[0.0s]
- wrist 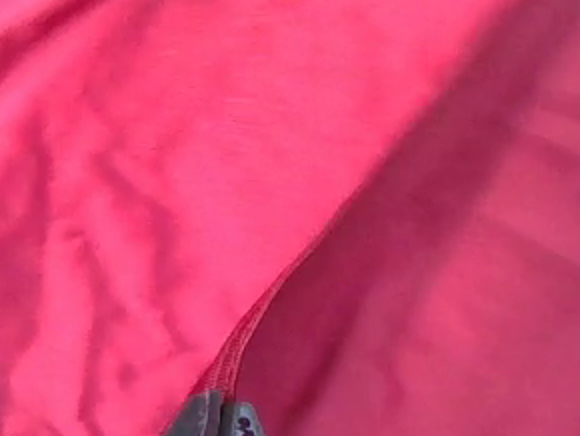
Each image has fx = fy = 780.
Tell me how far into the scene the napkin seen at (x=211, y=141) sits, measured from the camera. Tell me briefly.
That's 28.8 centimeters.
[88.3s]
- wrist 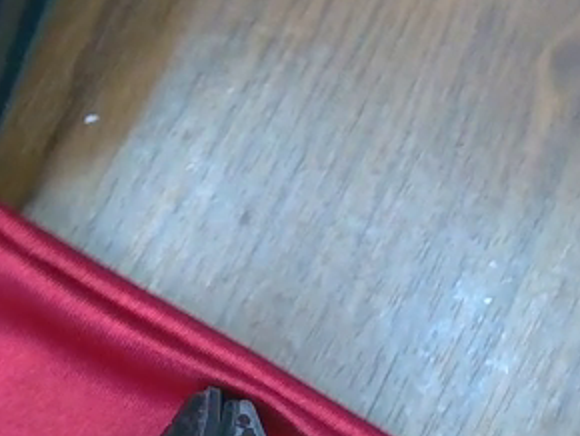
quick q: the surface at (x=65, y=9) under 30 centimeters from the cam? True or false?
true
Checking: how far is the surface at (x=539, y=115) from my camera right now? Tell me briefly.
About 17.1 centimeters.
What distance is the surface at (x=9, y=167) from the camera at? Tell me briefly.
16.0 centimeters.
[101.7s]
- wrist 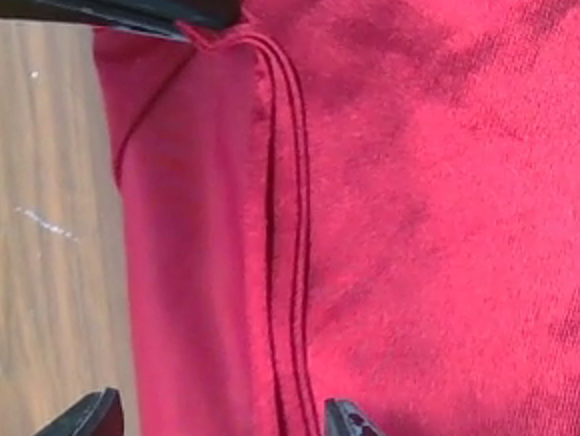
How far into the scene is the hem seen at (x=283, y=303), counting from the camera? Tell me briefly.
Depth: 19.7 centimeters.
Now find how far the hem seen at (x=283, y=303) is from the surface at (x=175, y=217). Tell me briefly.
approx 4.5 centimeters
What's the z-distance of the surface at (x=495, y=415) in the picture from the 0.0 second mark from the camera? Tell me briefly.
That's 27.0 centimeters.
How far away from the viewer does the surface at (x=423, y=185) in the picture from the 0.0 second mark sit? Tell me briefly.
It's 26.8 centimeters away.
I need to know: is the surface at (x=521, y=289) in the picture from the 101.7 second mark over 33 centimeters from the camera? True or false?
false
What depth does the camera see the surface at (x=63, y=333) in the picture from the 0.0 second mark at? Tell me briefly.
Estimated at 32.0 centimeters.
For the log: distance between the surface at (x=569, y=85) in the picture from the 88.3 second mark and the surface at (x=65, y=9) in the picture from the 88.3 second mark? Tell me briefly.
Around 10.8 centimeters, point to point.
